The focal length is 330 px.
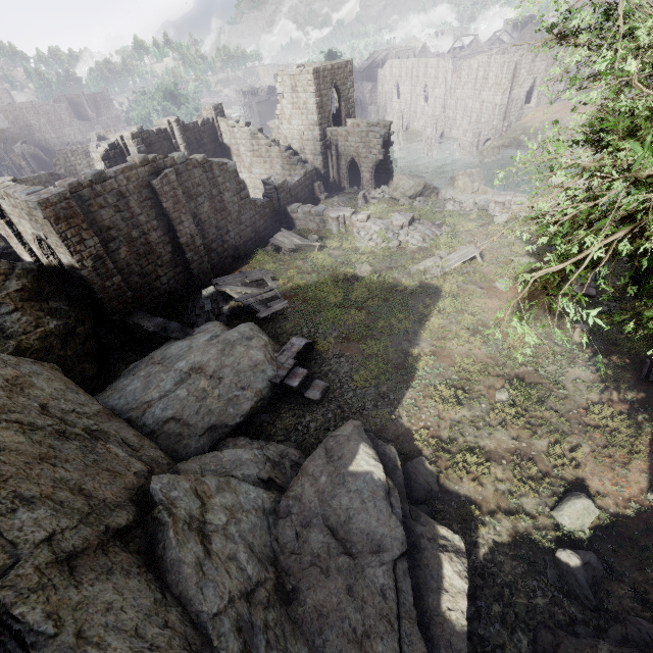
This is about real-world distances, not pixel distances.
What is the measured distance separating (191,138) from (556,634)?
34427 mm

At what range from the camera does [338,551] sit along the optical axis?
266 inches

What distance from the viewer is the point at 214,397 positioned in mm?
11570

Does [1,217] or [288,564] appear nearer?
[288,564]

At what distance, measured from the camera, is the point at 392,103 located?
61.7 m

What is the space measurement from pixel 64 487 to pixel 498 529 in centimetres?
953

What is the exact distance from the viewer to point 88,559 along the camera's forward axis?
16.7 ft

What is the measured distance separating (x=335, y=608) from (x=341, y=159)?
109 feet

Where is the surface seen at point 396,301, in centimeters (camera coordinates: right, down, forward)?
(342, -122, 1596)

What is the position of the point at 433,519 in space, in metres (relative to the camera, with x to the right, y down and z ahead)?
(2.49, 4.51, 7.62)

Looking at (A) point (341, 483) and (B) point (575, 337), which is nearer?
(A) point (341, 483)

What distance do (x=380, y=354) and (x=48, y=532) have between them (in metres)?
10.6

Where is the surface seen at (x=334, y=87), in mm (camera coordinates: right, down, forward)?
(704, -22007, 30031)

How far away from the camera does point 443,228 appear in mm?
21109

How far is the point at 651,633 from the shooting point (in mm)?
5719

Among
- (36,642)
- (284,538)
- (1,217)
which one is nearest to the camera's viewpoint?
(36,642)

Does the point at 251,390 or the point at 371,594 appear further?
the point at 251,390

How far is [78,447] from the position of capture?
7648mm

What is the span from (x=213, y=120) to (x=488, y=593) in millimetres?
35152

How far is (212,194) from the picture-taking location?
1967 cm

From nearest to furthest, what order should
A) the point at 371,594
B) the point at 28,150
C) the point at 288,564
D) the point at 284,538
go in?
1. the point at 371,594
2. the point at 288,564
3. the point at 284,538
4. the point at 28,150

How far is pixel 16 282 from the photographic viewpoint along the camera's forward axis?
12188 millimetres

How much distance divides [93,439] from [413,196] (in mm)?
26641
